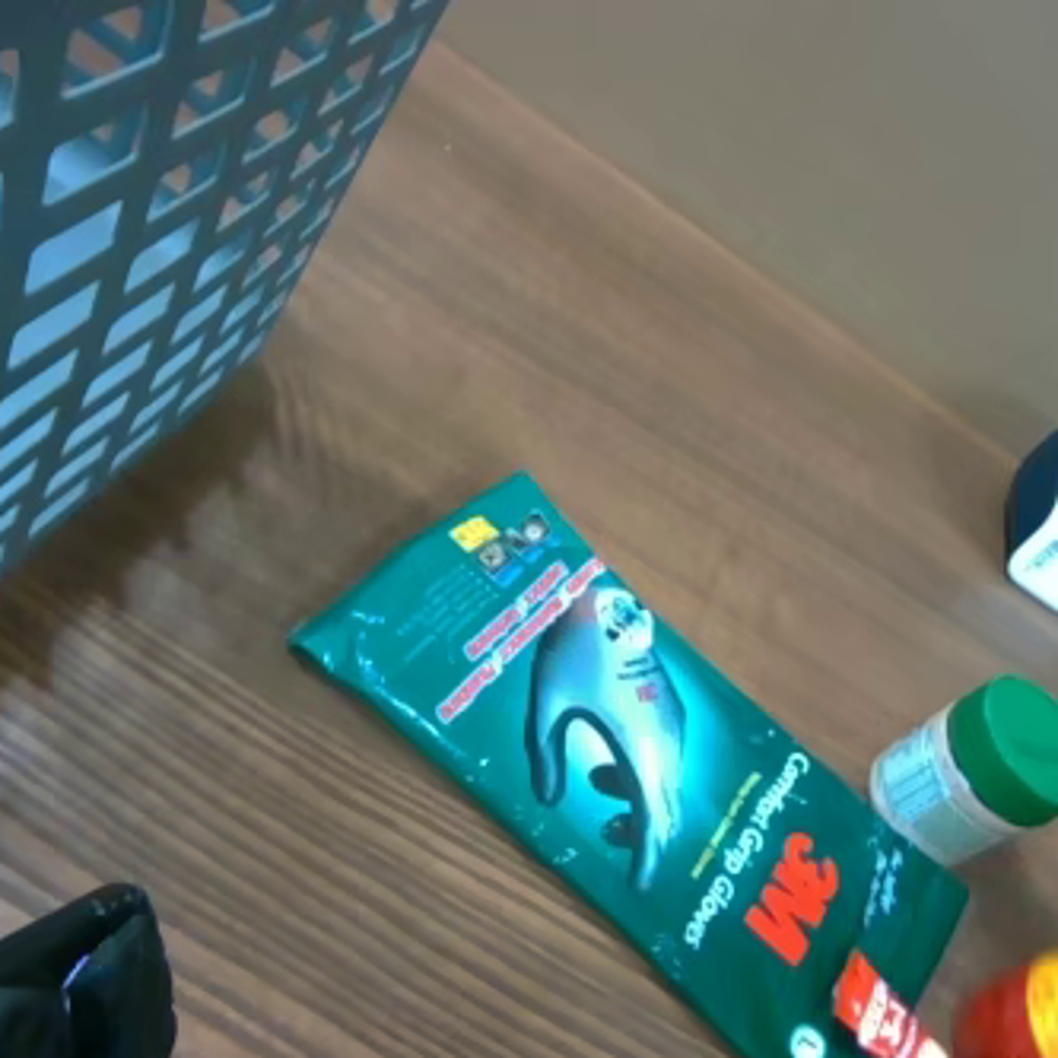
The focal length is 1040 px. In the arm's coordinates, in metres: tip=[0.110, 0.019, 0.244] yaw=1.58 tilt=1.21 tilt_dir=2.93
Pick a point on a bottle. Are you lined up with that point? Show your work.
Bottle: at (986, 773)
Going straight down, the gripper lands: below the image
Offset right in the image ≈ 0.271 m
Offset up in the image ≈ 0.184 m
Image right, in the arm's axes = (cos(yaw), sin(yaw)) = (cos(1.58), sin(1.58)) = (-0.009, 1.000)
Image up, in the arm's axes = (-sin(yaw), cos(yaw)) = (-1.000, -0.009)
Move = offset right · image right + offset up · image up = 0.271 · (-0.009, 1.000) + 0.184 · (-1.000, -0.009) = (-0.186, 0.269) m
Target = tip + move = (0.110, 0.019) + (-0.186, 0.269) = (-0.076, 0.288) m
Distance to move = √((-0.186)² + 0.269²) = 0.327 m
Lined up (within 0.02 m)? 0.327 ≥ 0.02, so no
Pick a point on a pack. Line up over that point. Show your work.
Pack: at (497, 640)
Going straight down, the gripper lands: below the image
Offset right in the image ≈ 0.063 m
Offset up in the image ≈ 0.208 m
Image right, in the arm's axes = (cos(yaw), sin(yaw)) = (cos(1.58), sin(1.58)) = (-0.009, 1.000)
Image up, in the arm's axes = (-sin(yaw), cos(yaw)) = (-1.000, -0.009)
Move = offset right · image right + offset up · image up = 0.063 · (-0.009, 1.000) + 0.208 · (-1.000, -0.009) = (-0.209, 0.061) m
Target = tip + move = (0.110, 0.019) + (-0.209, 0.061) = (-0.099, 0.080) m
Distance to move = √((-0.209)² + 0.061²) = 0.218 m
Already lined up (within 0.02 m)? 0.218 ≥ 0.02, so no
